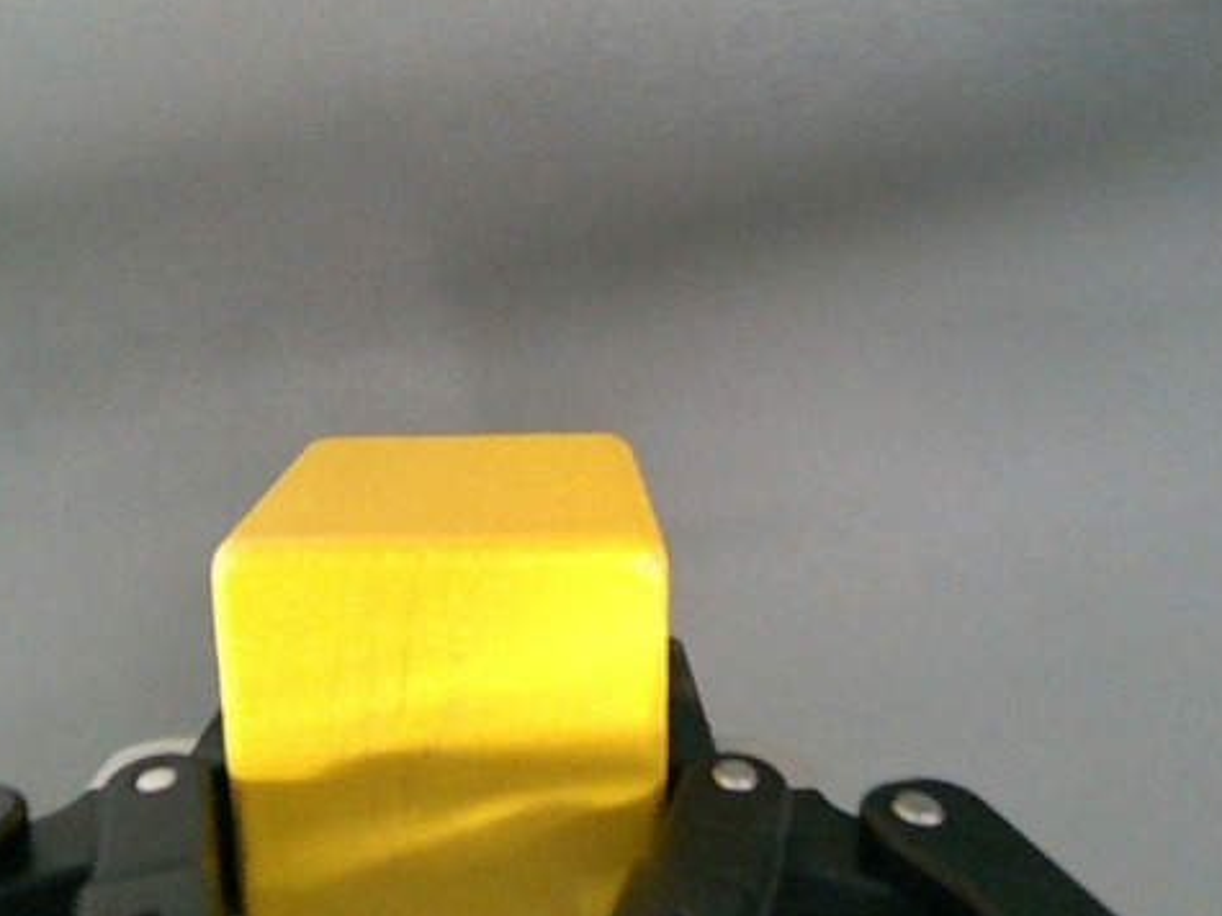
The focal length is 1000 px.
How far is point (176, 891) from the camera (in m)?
0.091
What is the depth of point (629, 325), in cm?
37.5
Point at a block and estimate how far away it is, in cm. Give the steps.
Position in the image: (443, 605)
Endpoints: (221, 694), (664, 687)
Apparent span = sqrt((664 - 221)**2 + (694 - 687)**2) = 443 px
Actual span ~ 5.1 cm
Distance = focal length * actual span / apparent span = 1000 * 5.1 / 443 = 11.5 cm
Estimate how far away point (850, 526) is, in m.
0.377
